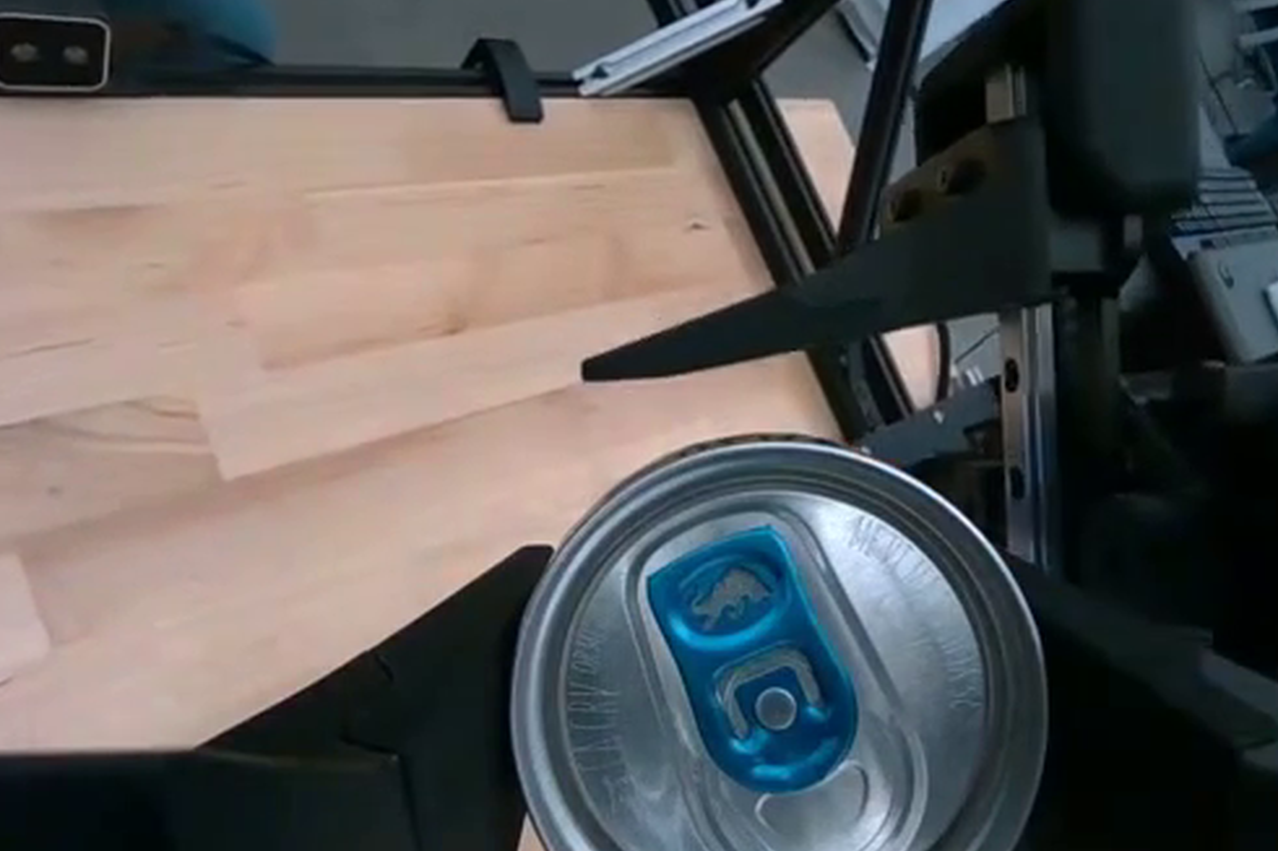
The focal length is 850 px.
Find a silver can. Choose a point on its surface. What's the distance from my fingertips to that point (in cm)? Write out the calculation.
Where the fingertips would meet: pixel (766, 574), depth ≈ 10.9 cm
Silver can: pixel (782, 670), depth ≈ 7.9 cm
Forward = object depth − fingertip depth = 7.9 − 10.9 = -3.0 cm
Right of the fingertips ≈ -0.1 cm
Down from the fingertips ≈ 0.4 cm
Distance = √(forward² + right² + down²) = √((-3.0)² + (-0.1)² + 0.4²) = 3.0 cm
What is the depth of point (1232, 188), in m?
1.118
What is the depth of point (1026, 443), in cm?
15.4
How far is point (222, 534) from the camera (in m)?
0.372
